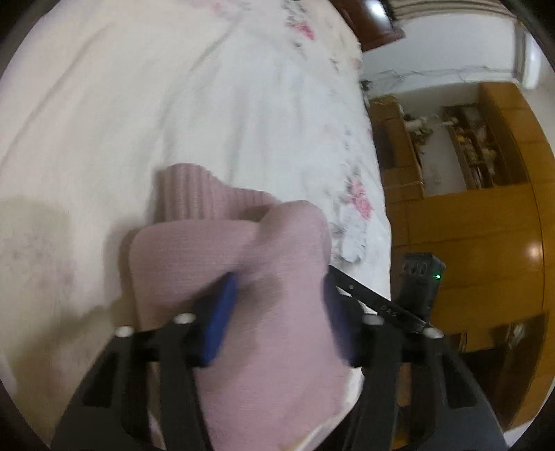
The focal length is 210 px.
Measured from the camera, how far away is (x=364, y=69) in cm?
145.6

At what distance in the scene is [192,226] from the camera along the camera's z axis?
0.342 ft

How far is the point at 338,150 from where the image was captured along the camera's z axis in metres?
0.422

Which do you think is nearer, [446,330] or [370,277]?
[370,277]

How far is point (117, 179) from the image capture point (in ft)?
0.328

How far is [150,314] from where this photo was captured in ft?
0.300

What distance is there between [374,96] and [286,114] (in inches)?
86.28

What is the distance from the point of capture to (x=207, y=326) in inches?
2.77

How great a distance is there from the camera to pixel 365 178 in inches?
21.35

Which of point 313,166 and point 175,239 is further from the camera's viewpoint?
point 313,166

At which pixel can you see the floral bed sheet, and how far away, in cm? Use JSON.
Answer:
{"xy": [242, 103], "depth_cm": 21.2}

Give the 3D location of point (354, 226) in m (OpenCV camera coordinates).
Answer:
(0.161, -0.002, 0.432)

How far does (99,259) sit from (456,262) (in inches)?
73.97

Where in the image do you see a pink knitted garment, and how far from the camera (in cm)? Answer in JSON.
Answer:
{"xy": [215, 243], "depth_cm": 10.4}

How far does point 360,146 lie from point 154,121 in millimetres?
587

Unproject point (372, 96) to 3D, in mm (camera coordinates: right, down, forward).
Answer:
(1006, -1402, 1806)

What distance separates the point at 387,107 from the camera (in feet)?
5.742

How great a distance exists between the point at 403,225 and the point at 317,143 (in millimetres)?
1537

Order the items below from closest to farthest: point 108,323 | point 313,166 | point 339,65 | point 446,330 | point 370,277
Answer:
point 108,323
point 313,166
point 370,277
point 339,65
point 446,330
